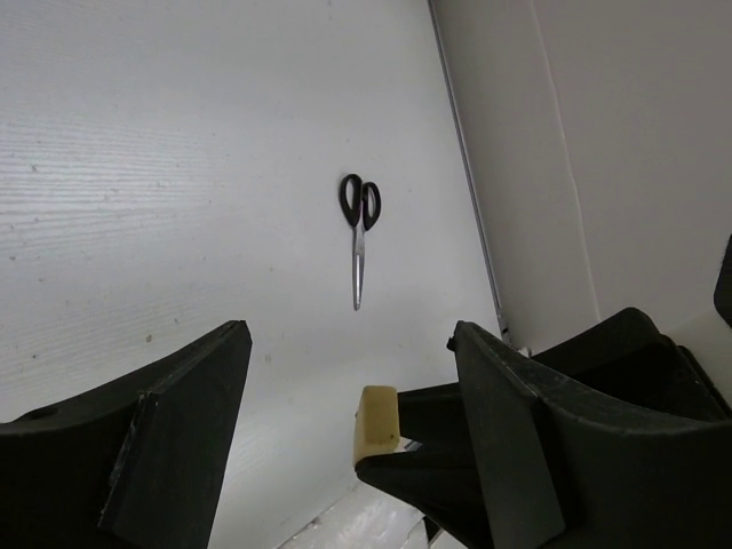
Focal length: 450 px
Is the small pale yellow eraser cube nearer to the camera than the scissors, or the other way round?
The small pale yellow eraser cube.
